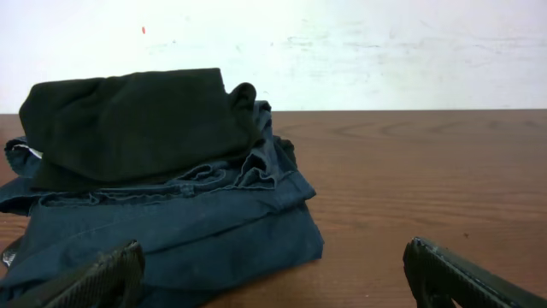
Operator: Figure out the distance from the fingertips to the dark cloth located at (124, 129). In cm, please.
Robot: About 22.5 centimeters straight-line.
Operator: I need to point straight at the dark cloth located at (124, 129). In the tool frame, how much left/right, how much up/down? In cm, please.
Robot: Go 14.3 centimeters left and 2.1 centimeters down.
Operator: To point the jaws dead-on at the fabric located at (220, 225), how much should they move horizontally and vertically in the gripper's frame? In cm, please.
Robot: The gripper should go 4.5 centimeters left and 8.1 centimeters down.
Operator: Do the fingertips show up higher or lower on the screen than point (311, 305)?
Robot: In the photo, the fingertips appear higher than point (311, 305).
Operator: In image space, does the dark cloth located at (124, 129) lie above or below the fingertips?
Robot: In the frame, the dark cloth located at (124, 129) is above the fingertips.
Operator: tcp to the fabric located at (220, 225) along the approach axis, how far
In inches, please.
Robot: That'd be 4.3 inches.
